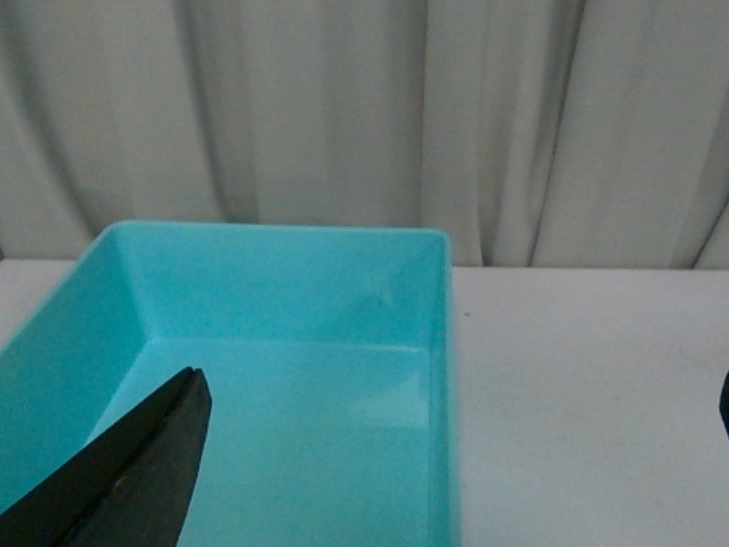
The turquoise box at x=126, y=373 lies ahead of the gripper tips, along the gripper axis, by 277 mm.
Looking through the wrist camera, the vertical separation between the gripper's forward line and the turquoise box at x=126, y=373 is 250 mm down.
In the left-right direction, the turquoise box at x=126, y=373 is displaced from the claw by 208 mm to the left.
